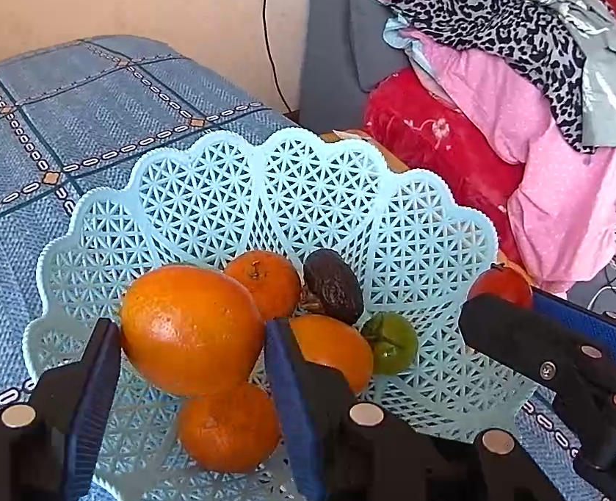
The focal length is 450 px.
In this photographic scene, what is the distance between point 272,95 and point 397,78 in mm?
469

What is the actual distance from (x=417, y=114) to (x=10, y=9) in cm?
116.3

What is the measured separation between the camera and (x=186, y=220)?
0.236m

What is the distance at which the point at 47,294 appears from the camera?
16.0 cm

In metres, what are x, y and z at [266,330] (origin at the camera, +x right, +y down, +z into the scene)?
(-0.011, 0.021, 0.121)

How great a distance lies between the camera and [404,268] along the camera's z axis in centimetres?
24.6

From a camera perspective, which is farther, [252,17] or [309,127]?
[309,127]

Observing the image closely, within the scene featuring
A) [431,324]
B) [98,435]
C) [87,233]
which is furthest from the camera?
[431,324]

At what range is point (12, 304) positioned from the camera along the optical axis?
8.01 inches

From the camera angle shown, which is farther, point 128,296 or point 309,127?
point 309,127

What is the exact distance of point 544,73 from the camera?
976 mm

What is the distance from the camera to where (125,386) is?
17.4 centimetres

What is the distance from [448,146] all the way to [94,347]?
129.5cm

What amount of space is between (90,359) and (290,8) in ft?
4.993

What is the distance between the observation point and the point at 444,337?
0.219 m

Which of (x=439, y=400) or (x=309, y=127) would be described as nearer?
(x=439, y=400)

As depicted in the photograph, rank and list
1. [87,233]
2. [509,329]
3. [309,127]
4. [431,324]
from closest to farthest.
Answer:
[509,329]
[87,233]
[431,324]
[309,127]

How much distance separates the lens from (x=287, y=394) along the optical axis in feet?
0.321

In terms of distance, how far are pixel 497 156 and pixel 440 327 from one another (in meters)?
1.115

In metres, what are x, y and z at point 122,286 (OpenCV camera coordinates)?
(-0.088, 0.018, 0.203)

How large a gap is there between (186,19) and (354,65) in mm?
571

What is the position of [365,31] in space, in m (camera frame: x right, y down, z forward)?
(0.213, -0.682, 1.320)

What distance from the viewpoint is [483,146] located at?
1.208 m
